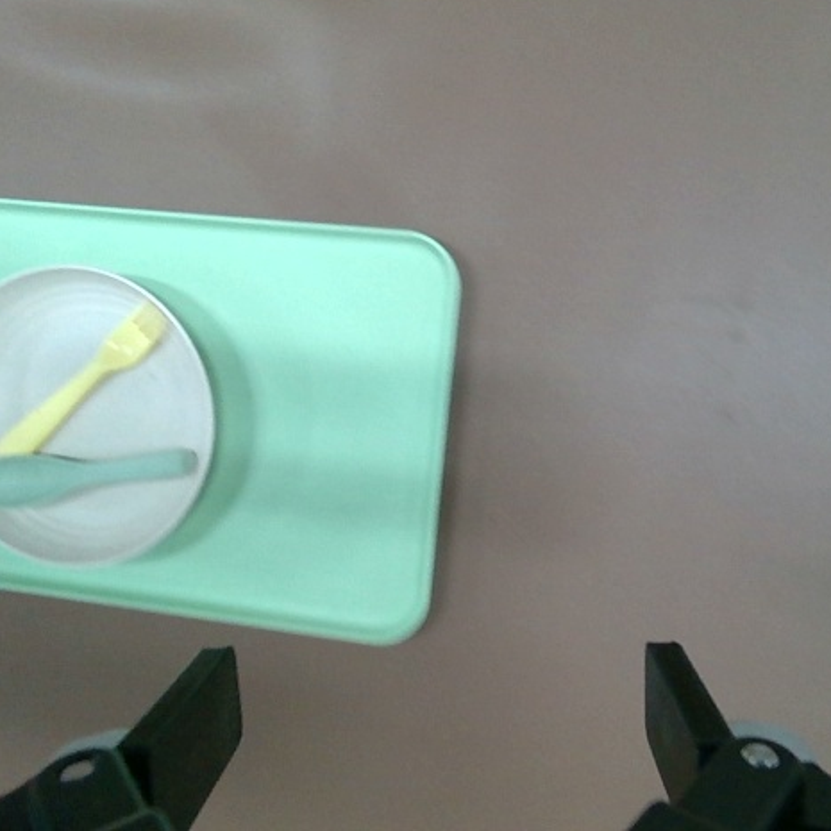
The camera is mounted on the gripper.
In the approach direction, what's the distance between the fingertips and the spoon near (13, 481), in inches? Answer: Something like 11.5 inches.
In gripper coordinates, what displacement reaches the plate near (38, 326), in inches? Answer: You'd move 11.5 inches left, 3.1 inches up and 12.4 inches forward.
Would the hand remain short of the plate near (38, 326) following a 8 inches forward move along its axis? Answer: Yes
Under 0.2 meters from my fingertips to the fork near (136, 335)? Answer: No
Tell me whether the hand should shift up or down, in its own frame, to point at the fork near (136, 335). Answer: In gripper coordinates, pointing straight at the fork near (136, 335) requires the gripper to move up.
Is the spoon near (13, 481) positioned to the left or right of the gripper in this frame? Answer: The answer is left.
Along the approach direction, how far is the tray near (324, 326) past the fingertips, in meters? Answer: The tray near (324, 326) is 0.298 meters ahead.
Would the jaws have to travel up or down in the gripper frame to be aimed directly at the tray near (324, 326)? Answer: In gripper coordinates, pointing straight at the tray near (324, 326) requires the gripper to move up.
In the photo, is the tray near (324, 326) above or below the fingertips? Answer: The tray near (324, 326) appears above the fingertips in the photo.
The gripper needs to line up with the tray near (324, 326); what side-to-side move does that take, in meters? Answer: It's 0.093 meters left.
